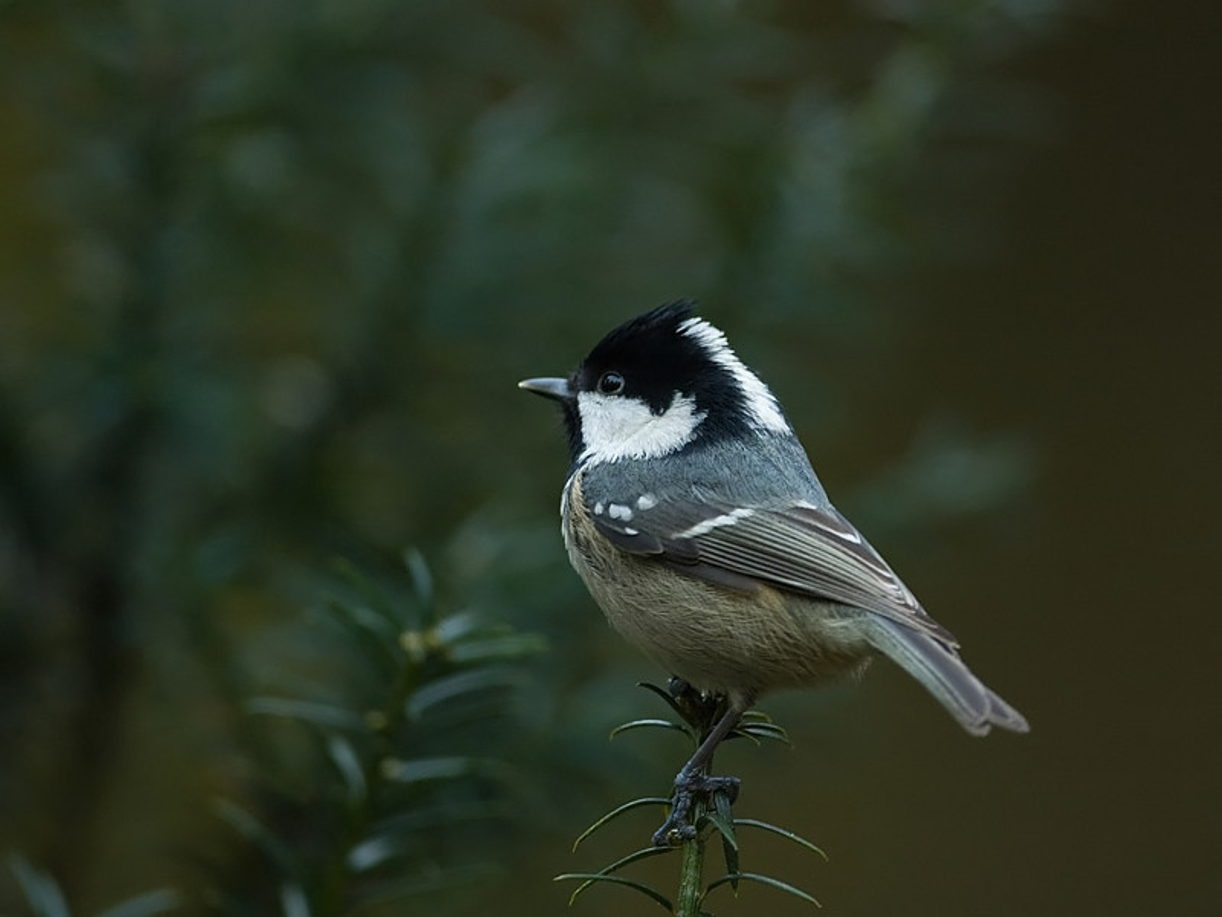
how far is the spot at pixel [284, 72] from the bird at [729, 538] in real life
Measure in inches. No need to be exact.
4 inches
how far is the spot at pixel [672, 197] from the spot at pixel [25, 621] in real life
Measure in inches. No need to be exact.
6 inches
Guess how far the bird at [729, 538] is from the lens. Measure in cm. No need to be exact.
35 centimeters
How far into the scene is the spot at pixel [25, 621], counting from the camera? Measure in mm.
348 millimeters
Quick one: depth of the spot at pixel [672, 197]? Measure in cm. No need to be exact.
41 centimeters
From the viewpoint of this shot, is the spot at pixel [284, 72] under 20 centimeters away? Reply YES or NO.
NO
